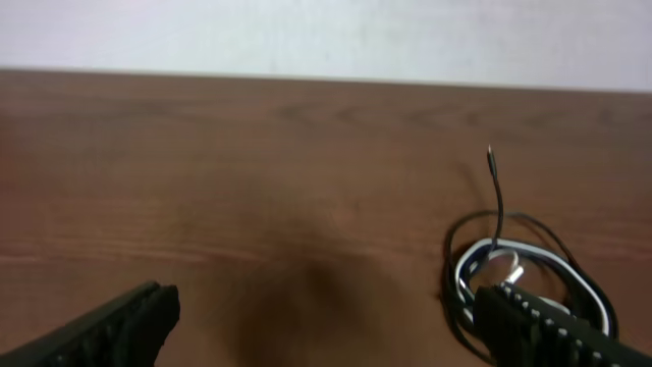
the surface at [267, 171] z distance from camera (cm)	42
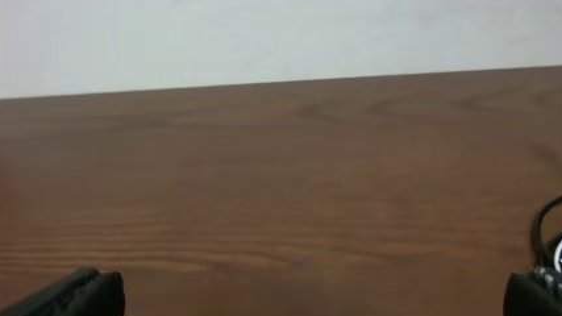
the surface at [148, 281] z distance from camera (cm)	33
